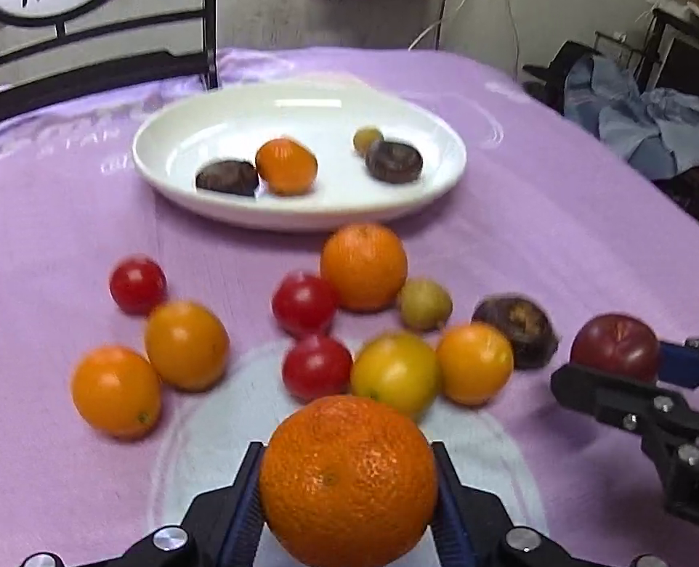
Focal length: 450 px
1. Estimate, in the real 3D scene, the distance from the surface at (415, 510) to the surface at (617, 421). Answer in inches. Round it. Use a full sentence.
The estimated distance from the surface at (617, 421) to the surface at (415, 510) is 3 in.
2. Is it the surface at (415, 510) or the surface at (97, 412) that's closer to the camera? Use a full sentence.
For the surface at (415, 510) versus the surface at (97, 412), closer to the camera is the surface at (415, 510).
3. Can you tell how far the surface at (467, 234) is from the camera in inches? Round it. Use a full sentence.
Seen from the camera, the surface at (467, 234) lies at a depth of 12 in.
4. At what distance from the camera does the surface at (692, 306) appear in inches? Round it. Use a full sentence.
From the lens, the surface at (692, 306) is about 11 in away.
5. i need the depth for the surface at (2, 431)
Answer in inches. Round it. Use a full sentence.
Looking through the camera, the surface at (2, 431) is about 6 in away.
6. From where this photo was taken, how far away is the surface at (617, 421) in inches? Round it. Use a full sentence.
In camera coordinates, the surface at (617, 421) has a depth of 5 in.
7. At what distance from the camera does the surface at (517, 427) appear in inches? Round it. Use a full sentence.
The surface at (517, 427) has a depth from the camera of 7 in.
